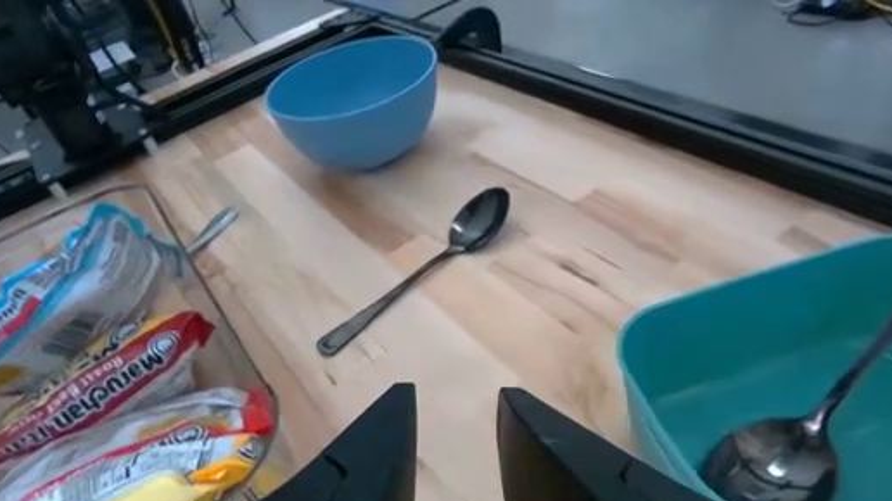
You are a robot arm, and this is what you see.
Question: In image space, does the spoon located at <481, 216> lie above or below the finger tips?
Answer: Above

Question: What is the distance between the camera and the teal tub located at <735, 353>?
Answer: About 26.8 cm

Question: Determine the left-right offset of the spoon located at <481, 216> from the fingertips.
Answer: Right: 4.1 cm

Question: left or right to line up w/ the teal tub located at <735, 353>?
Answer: Right

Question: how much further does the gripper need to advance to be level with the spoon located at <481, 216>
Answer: About 29.2 cm

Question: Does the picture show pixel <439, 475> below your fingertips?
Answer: Yes

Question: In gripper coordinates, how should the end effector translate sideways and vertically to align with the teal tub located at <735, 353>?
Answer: Right: 14.7 cm; down: 5.6 cm

